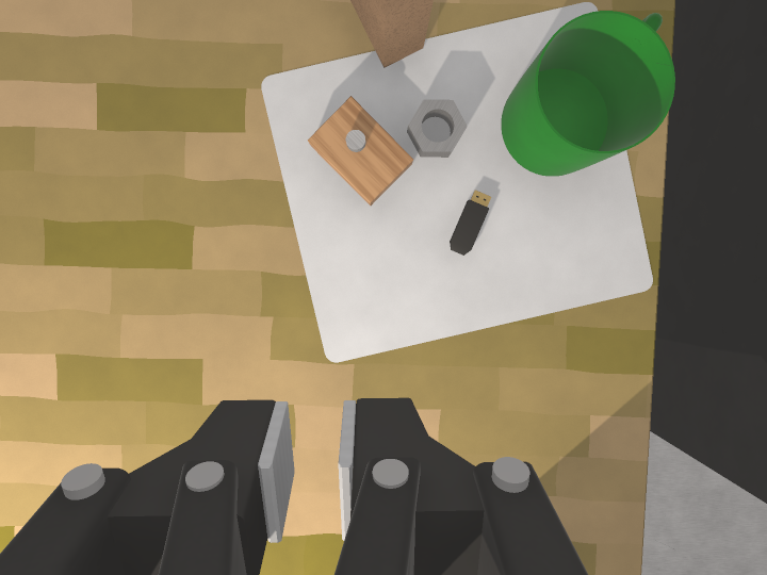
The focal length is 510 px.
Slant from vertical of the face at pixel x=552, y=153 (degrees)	0
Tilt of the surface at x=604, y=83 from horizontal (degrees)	88
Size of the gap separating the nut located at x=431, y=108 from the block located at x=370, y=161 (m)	0.009
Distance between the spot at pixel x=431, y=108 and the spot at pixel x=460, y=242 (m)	0.103
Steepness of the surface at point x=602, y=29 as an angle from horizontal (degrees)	90
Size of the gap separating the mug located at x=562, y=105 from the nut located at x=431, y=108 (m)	0.030
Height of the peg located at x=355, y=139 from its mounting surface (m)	0.009
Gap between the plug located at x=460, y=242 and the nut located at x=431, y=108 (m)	0.033
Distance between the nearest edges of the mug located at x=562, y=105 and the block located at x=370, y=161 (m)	0.074
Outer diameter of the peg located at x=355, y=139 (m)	0.014
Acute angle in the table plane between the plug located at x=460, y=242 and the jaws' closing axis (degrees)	66
